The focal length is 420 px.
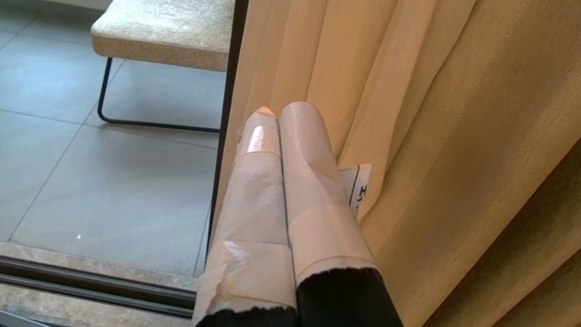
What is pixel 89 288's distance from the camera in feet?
3.85

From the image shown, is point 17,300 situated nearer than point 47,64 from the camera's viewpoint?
Yes

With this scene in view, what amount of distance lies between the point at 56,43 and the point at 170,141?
863mm

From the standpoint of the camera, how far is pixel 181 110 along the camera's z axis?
1.80 meters

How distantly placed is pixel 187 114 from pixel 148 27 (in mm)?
441

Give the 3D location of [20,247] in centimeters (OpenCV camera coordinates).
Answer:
(-83.0, 26.1, 122.0)

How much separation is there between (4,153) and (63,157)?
8.24 inches

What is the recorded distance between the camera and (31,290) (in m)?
1.10

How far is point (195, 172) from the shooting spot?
5.246 feet

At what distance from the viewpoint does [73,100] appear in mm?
1700

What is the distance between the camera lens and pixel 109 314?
44.29 inches

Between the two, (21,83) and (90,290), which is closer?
(90,290)

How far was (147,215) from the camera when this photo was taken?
1412 mm

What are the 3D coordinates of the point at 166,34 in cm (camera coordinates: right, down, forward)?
(-44.6, -46.3, 146.5)

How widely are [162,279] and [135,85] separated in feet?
3.17

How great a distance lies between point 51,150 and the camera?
150.1 centimetres

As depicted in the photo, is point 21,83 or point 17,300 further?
point 21,83

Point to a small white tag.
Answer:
(357,186)
